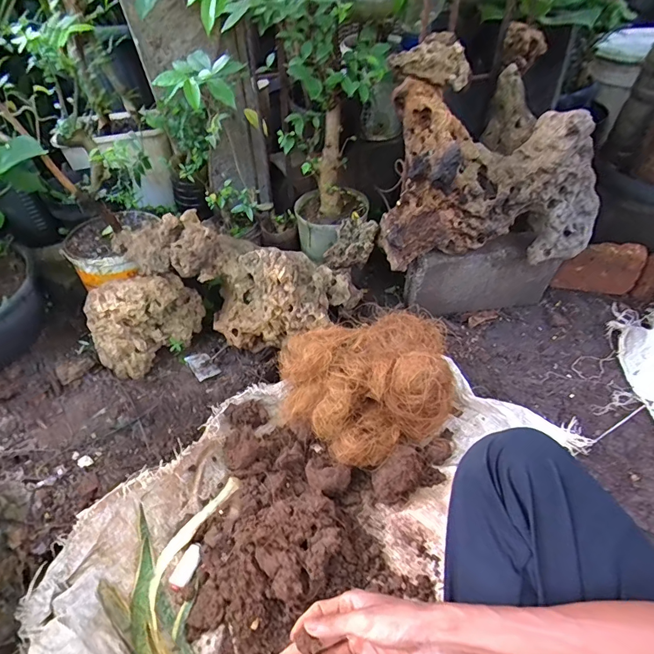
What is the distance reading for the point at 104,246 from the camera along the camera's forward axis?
752 mm

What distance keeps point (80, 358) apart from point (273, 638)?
58.2cm

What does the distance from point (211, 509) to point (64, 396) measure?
0.495 meters

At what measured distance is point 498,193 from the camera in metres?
0.622

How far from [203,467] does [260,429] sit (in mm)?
109

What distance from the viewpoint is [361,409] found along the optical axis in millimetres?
630

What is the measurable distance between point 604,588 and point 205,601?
1.464 feet

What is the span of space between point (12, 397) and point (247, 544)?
50.3 centimetres

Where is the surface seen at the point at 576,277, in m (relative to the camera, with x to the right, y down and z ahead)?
(0.532, -0.106, 0.873)

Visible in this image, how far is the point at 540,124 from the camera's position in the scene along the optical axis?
0.567 m

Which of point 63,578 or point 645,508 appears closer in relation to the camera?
point 63,578

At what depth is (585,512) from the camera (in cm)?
40.7

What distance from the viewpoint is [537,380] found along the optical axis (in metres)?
0.748

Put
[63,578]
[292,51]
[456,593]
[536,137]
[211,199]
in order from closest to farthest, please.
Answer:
1. [456,593]
2. [63,578]
3. [536,137]
4. [292,51]
5. [211,199]

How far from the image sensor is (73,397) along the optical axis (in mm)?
716

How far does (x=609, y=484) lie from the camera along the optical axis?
2.004ft

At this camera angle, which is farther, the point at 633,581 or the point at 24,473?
the point at 24,473

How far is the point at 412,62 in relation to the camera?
0.570 meters

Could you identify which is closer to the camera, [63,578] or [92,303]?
[63,578]

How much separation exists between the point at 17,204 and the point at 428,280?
2.831 ft

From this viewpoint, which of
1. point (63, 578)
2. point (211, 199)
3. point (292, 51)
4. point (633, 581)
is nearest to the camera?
point (633, 581)

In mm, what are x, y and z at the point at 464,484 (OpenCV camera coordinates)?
(159, 182, 474)

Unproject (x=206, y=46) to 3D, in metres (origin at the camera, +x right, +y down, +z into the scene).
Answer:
(-0.224, -0.521, 0.761)
